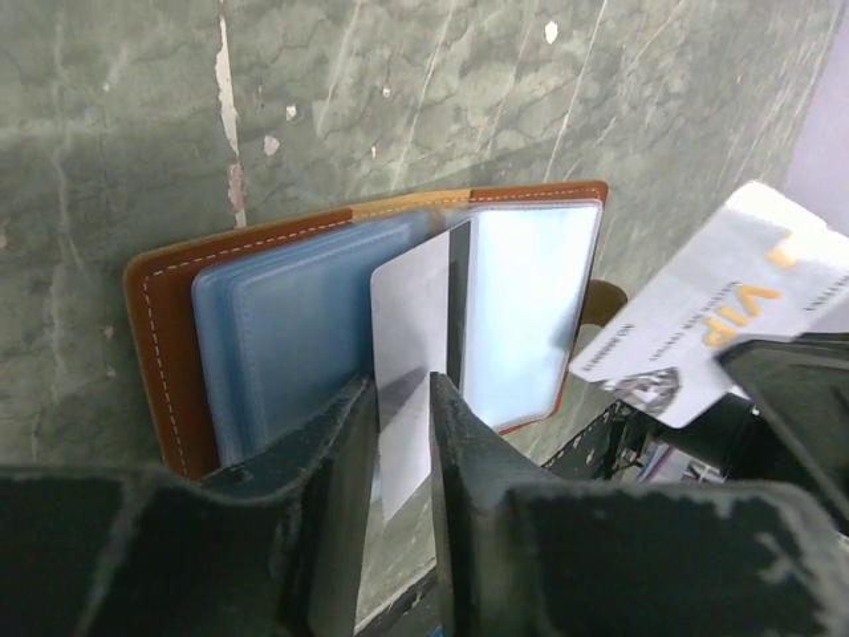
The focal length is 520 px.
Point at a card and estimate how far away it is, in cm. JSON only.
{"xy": [762, 271], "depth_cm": 16.0}
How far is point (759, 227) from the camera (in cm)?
15.3
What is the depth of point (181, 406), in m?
0.113
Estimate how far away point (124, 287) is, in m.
0.102
